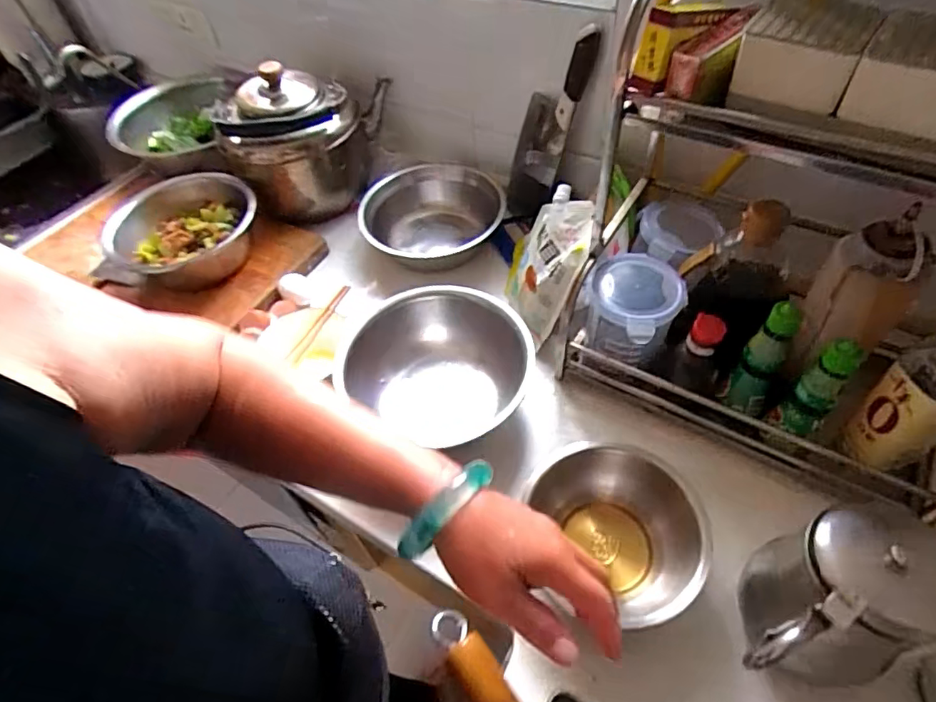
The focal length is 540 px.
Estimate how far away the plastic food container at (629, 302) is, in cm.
62.6
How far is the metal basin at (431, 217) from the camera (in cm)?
87.0
